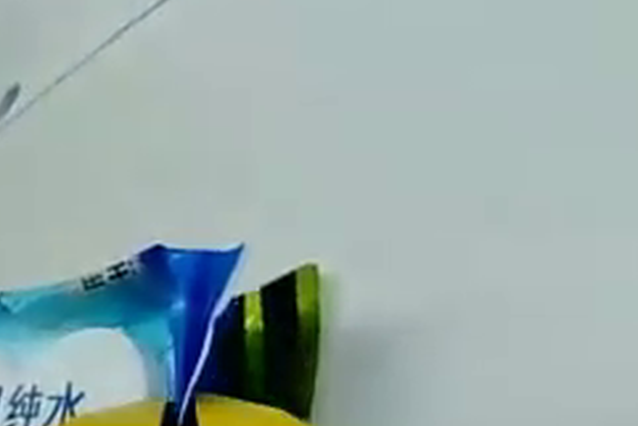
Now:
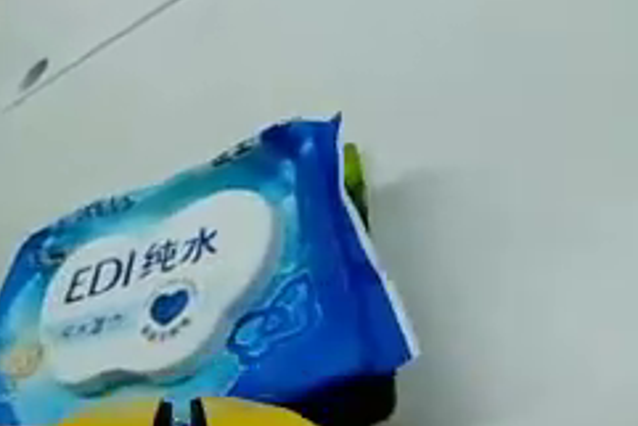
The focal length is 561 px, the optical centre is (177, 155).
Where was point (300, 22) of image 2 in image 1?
[270, 54]
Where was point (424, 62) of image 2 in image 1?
[421, 127]
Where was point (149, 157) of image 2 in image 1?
[98, 231]
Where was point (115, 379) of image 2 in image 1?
out of view
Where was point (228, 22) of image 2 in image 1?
[192, 49]
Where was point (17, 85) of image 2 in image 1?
out of view
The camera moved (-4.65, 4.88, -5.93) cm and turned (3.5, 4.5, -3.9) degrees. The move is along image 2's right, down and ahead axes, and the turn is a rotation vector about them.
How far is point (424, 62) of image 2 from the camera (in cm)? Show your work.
Same point in image 1: (421, 127)
Lens distortion: too large to triangulate
Estimated depth ≈ 23.4 cm
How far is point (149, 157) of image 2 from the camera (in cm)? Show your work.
Same point in image 1: (98, 231)
Lens distortion: small
Corrected for the turn = (98, 231) rotated by (-3.5, -4.5, 3.9) degrees = (45, 260)
Parallax in x = 45 - 149 = -104 px
Pixels from centre = 45 - 177 = -132 px
Depth = (focal length · move right - pixels from centre · move ahead) / parallax = (561 · (-4.65) - (-132) · (-5.93)) / (-104) = (-2608.65 - 782.76) / (-104) = -3391.41 / (-104) = 32.6 cm
